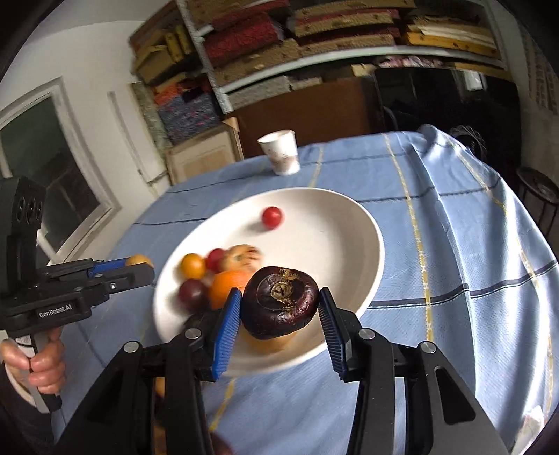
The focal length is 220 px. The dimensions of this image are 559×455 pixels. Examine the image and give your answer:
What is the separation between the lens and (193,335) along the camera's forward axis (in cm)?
7.2

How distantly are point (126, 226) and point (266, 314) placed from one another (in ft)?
4.931

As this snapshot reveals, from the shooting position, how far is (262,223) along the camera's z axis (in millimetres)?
285

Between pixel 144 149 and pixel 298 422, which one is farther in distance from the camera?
pixel 144 149

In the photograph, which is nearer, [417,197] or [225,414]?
[225,414]

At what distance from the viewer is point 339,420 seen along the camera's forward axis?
0.354ft

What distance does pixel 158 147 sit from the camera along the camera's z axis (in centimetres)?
138.1

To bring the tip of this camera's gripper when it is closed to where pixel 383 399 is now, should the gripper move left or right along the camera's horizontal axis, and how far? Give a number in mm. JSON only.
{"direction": "right", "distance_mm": 27}

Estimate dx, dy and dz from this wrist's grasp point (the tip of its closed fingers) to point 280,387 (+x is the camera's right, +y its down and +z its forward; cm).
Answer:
(-0.2, 8.1, 1.2)

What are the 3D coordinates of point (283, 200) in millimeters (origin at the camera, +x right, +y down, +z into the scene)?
(3, -55, 306)

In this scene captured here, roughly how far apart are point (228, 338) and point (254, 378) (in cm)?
10.1

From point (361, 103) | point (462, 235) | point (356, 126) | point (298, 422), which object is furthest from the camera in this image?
point (356, 126)

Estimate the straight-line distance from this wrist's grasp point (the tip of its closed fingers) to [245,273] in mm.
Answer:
64

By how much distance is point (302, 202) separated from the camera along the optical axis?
11.49 inches

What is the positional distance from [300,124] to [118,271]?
120.8 cm

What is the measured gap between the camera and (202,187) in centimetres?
56.5

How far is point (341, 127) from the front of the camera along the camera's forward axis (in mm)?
1045

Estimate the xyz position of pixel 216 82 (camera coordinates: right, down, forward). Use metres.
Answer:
(-0.403, -0.972, 1.033)

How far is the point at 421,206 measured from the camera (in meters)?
0.236

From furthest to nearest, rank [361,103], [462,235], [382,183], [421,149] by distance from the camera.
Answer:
1. [361,103]
2. [421,149]
3. [382,183]
4. [462,235]

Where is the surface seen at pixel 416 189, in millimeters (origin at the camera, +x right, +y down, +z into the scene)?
(199, -73, 267)

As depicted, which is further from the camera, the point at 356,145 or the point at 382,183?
the point at 356,145

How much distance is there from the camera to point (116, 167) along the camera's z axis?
1.090 metres

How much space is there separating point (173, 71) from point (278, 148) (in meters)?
1.541

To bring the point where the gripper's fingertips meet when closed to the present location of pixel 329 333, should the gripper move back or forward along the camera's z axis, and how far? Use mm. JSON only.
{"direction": "back", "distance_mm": 42}

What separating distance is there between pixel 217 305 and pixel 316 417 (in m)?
0.123

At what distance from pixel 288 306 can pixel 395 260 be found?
14.2cm
